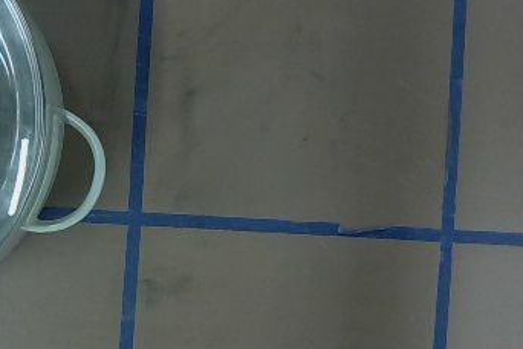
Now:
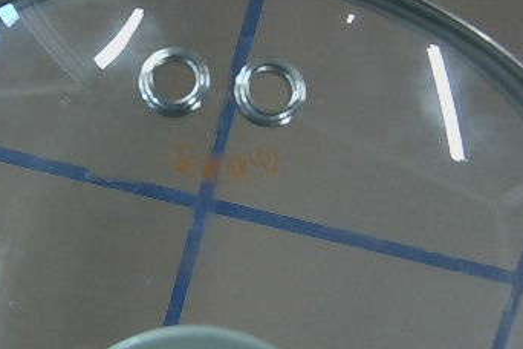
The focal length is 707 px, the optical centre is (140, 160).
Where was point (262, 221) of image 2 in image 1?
[507, 241]
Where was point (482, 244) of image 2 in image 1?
out of view
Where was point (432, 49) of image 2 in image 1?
out of view
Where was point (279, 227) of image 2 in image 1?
out of view
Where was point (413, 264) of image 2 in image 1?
out of view
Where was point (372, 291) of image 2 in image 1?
out of view
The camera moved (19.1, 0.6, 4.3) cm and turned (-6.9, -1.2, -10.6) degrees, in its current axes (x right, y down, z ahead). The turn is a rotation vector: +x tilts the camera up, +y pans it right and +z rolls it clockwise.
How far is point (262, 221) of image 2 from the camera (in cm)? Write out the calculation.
Match in image 1: (507, 241)
Lens distortion: small
Without the rotation = (507, 241) rotated by (6.9, 1.2, 10.6) degrees = (508, 224)
Shift in x = 508 - 262 = 246 px
Pixels from centre = 508 - 140 = 368 px
Depth = (focal length × move right - pixels from centre × move ahead) / shift = (707 × 19.1 - 368 × 4.3) / 246 = (13503.7 - 1582.4) / 246 = 11921.3 / 246 = 48.5 cm
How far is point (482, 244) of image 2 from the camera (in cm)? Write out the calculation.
Match in image 1: out of view, so can't triangulate
Estimated depth ≈ 45.5 cm
